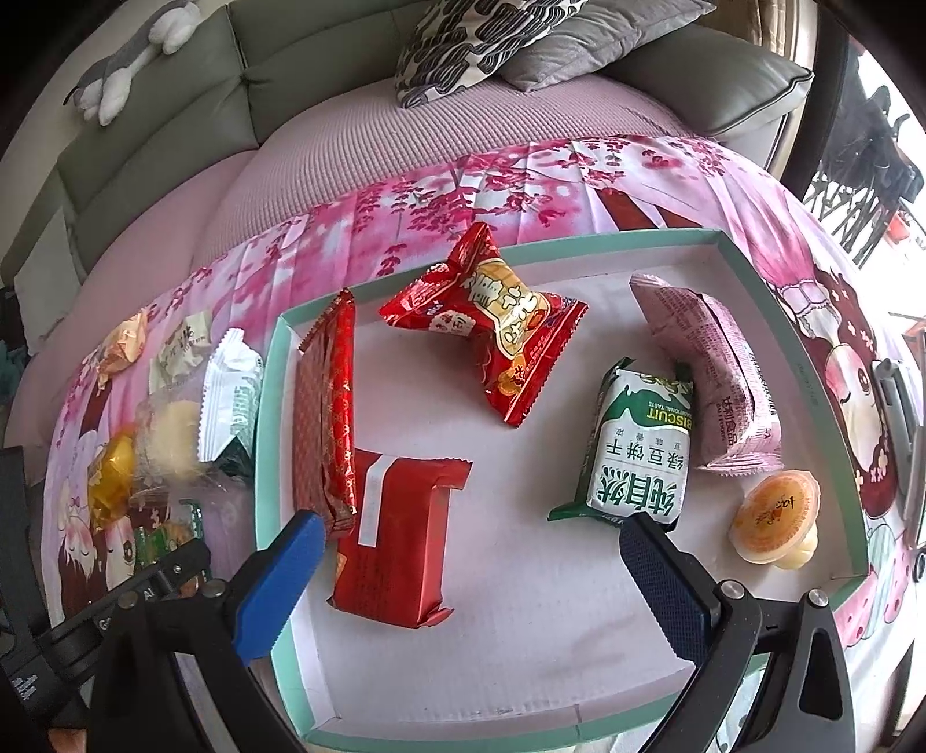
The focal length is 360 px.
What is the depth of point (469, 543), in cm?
15.0
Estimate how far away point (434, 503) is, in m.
0.14
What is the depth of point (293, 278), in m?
0.24
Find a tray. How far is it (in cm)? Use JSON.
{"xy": [551, 652], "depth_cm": 12.5}
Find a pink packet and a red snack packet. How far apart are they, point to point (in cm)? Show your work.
Pink packet: at (738, 430), depth ~ 11.2 cm
Red snack packet: at (519, 331), depth ~ 14.5 cm
Offset across the image ~ 9.5 cm
Depth offset = 14.5 - 11.2 = 3.3 cm
Total distance = sqrt(offset across the image**2 + depth offset**2) = sqrt(9.5**2 + 3.3**2) = 10.1 cm
